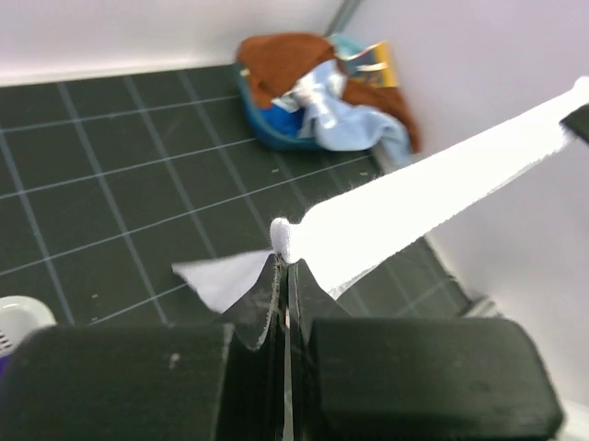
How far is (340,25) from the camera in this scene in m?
0.86

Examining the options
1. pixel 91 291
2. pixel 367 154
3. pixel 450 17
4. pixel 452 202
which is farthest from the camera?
pixel 367 154

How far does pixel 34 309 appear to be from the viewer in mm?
371

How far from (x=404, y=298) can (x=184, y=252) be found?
42.5cm

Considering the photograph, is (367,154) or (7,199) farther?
(367,154)

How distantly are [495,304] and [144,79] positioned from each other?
86.8 centimetres

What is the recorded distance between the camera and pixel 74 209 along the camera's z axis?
0.53 metres

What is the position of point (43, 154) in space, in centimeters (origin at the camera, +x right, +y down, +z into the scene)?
(-38.2, -10.3, 54.3)

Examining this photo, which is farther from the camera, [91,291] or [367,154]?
[367,154]

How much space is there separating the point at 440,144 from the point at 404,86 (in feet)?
0.50

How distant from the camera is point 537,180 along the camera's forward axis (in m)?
0.65

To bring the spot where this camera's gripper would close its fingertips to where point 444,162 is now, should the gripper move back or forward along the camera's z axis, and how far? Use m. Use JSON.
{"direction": "forward", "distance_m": 0.037}

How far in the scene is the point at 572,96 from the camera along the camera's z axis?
226 mm

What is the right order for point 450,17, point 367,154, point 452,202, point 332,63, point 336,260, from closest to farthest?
1. point 336,260
2. point 452,202
3. point 450,17
4. point 332,63
5. point 367,154

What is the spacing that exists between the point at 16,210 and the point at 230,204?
0.31 m

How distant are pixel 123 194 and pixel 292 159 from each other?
32.7cm

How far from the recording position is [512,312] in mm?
778

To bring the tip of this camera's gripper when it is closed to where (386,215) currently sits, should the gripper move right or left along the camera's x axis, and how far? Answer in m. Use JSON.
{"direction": "right", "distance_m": 0.046}

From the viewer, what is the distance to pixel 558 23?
562 mm

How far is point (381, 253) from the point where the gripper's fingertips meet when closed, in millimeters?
49

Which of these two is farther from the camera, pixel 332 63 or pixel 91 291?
pixel 332 63

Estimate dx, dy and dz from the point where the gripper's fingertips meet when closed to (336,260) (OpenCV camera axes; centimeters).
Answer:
(2.1, -0.2, 0.9)

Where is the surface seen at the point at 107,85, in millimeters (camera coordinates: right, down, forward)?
(-335, -243, 637)

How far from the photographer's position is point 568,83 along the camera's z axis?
575mm

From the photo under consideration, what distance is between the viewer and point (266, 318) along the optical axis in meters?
0.08

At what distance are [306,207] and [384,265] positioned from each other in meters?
0.19

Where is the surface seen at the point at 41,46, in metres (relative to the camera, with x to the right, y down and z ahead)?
(-0.399, -0.278, 0.563)
